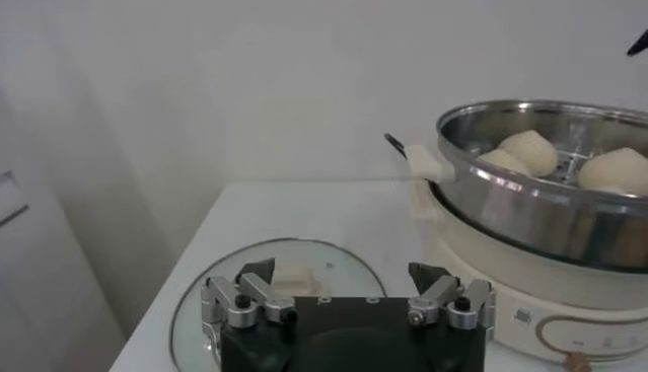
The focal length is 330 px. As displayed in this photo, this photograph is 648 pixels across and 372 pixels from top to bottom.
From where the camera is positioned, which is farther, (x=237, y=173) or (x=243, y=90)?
(x=237, y=173)

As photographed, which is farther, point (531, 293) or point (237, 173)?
point (237, 173)

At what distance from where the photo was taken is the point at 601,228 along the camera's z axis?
286mm

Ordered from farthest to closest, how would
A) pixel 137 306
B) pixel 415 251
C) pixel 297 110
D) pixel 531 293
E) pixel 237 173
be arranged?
pixel 137 306, pixel 237 173, pixel 297 110, pixel 415 251, pixel 531 293

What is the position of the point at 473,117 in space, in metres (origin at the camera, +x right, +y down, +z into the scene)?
(0.218, -0.101, 0.487)

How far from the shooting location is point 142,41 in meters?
0.63

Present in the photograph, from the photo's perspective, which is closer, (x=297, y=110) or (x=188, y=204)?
(x=297, y=110)

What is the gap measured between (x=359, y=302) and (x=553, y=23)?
0.67 metres

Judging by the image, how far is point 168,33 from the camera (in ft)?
2.04

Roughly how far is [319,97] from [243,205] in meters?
0.27

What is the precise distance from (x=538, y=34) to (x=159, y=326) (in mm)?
772

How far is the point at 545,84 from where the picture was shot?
0.64m

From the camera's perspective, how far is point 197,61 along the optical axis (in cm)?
64.3

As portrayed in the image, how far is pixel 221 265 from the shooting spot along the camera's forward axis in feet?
1.71

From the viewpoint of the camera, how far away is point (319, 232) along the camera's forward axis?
23.55 inches

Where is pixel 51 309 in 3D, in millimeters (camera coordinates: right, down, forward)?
(-508, 230, 616)

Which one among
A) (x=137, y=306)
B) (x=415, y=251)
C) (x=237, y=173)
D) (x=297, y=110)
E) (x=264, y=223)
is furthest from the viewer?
(x=137, y=306)

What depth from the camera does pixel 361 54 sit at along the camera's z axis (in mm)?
627

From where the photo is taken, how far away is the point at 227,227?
0.61 m

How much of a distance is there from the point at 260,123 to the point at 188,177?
22.0 cm

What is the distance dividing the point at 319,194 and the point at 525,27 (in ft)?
1.60

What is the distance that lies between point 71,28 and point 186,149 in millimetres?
295

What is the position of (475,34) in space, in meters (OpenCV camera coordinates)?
(0.274, -0.273, 0.600)
